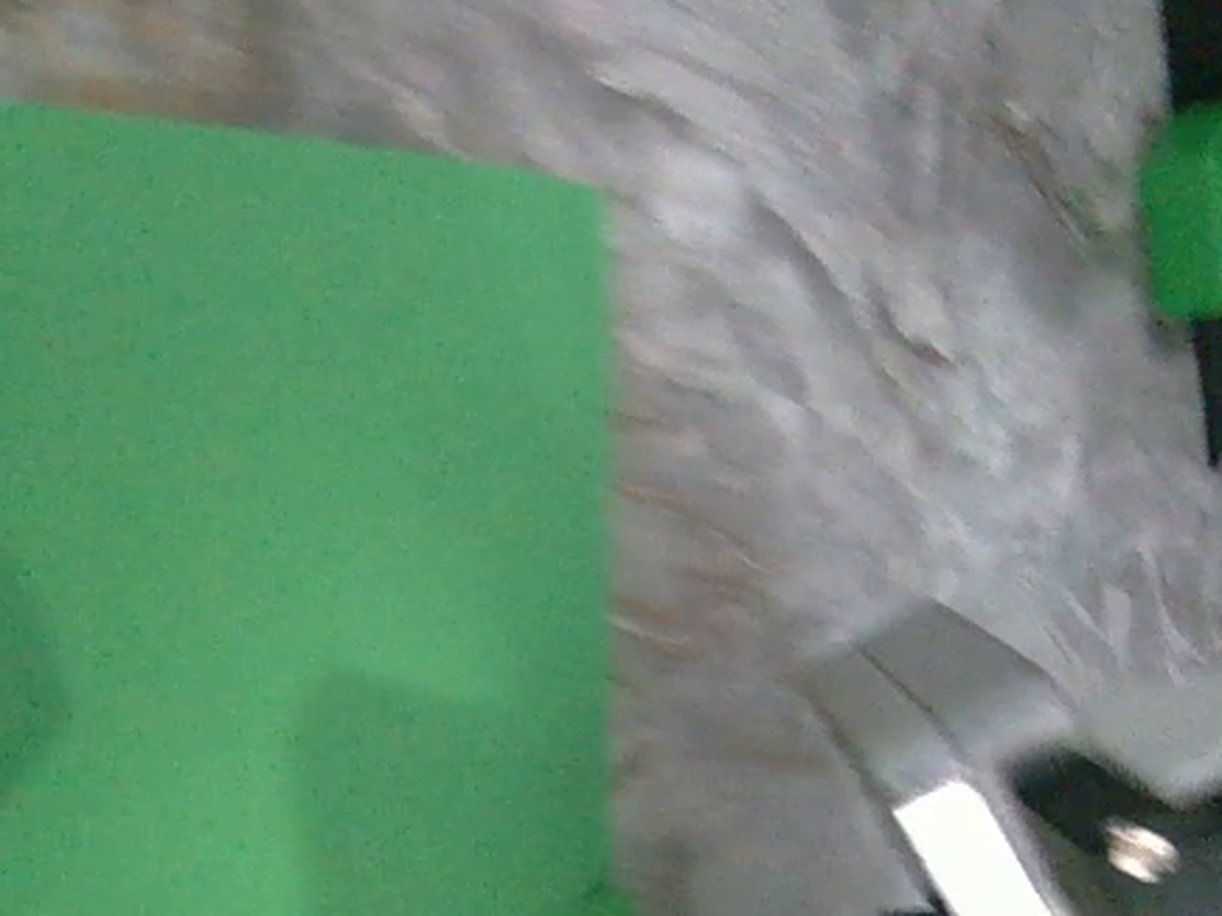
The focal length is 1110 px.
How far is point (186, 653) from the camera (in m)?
0.115
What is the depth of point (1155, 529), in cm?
35.3
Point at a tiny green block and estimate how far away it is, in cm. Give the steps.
Position in the image: (1209, 189)
Edges: (1199, 105), (1215, 318)
Apparent span = sqrt((1215 - 1199)**2 + (318 - 105)**2) = 214 px
True span ~ 5.9 cm
Depth = focal length * true span / apparent span = 1110 * 5.9 / 214 = 30.6 cm
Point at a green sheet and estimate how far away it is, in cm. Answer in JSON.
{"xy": [214, 425], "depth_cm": 11.4}
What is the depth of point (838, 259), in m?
0.202
